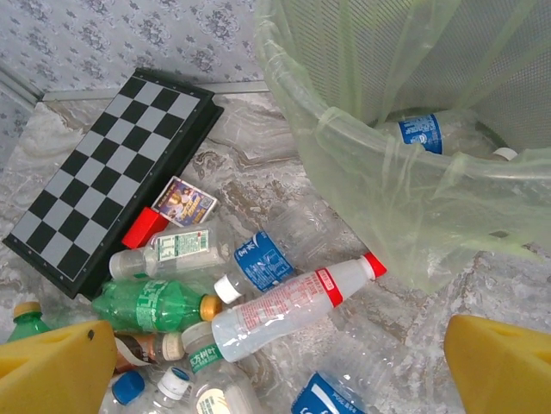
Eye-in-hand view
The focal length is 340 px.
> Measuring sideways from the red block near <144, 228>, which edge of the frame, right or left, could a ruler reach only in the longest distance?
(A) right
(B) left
A
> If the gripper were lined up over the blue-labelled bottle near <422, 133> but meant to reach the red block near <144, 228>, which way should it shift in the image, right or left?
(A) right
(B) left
B
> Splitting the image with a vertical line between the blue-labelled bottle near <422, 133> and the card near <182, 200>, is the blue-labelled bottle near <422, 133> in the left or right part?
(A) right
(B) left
A
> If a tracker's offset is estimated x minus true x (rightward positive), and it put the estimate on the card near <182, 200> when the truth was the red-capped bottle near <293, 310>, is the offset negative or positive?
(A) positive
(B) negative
B
